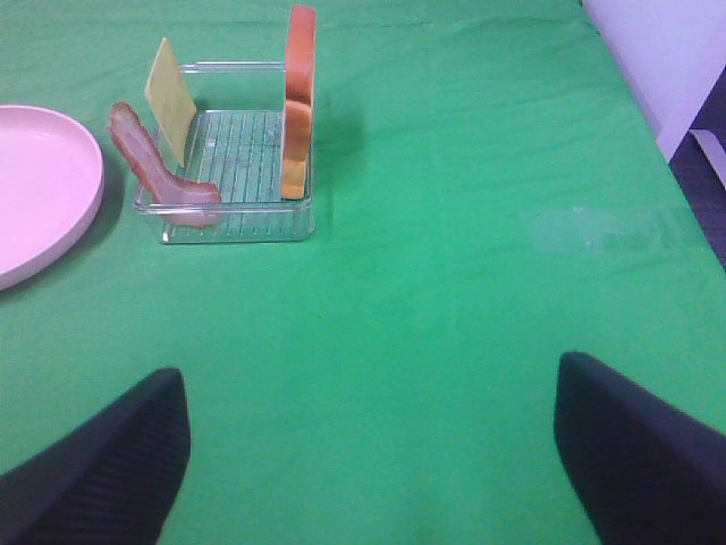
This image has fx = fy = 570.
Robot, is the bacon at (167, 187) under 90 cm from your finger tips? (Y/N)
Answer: Y
